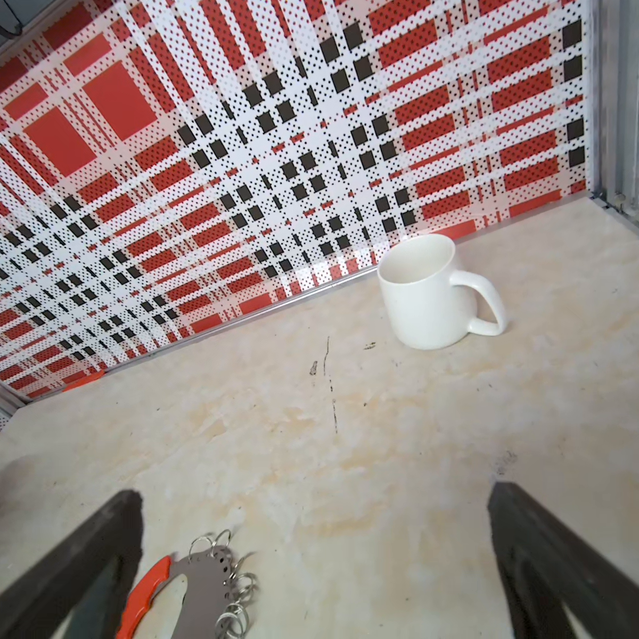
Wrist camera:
Sideways adjustment for the white mug?
Right by 10.9 cm
How far ahead of your fingertips is the white mug, counting only the way the gripper faces?
About 24.8 cm
